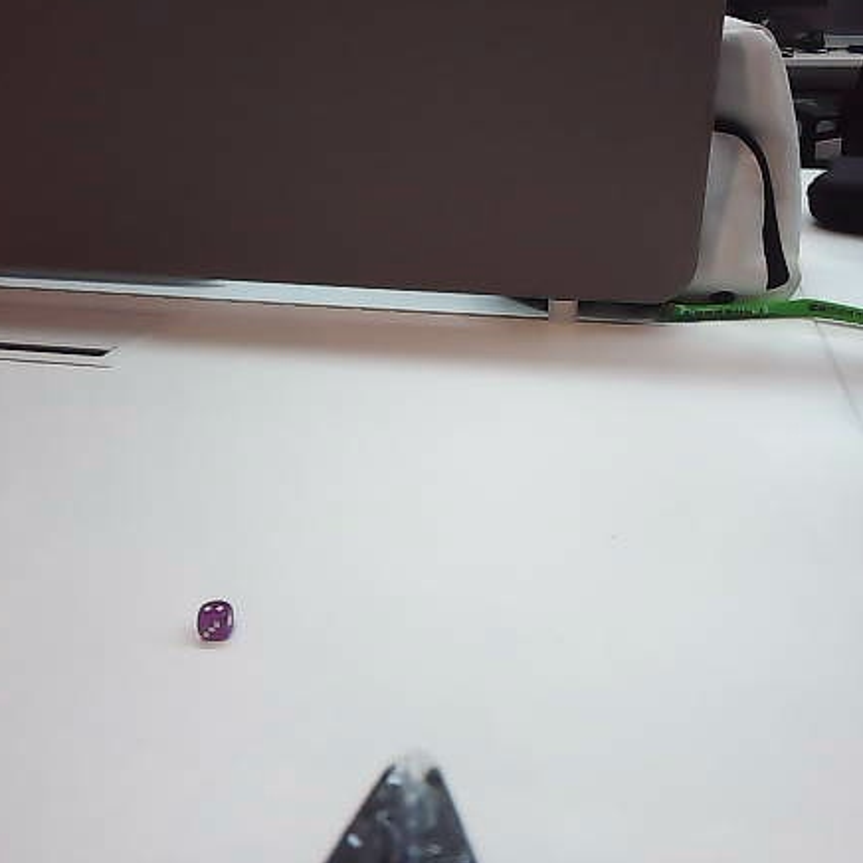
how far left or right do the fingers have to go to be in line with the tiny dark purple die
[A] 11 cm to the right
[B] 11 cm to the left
B
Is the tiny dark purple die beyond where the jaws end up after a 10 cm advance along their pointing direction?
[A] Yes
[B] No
A
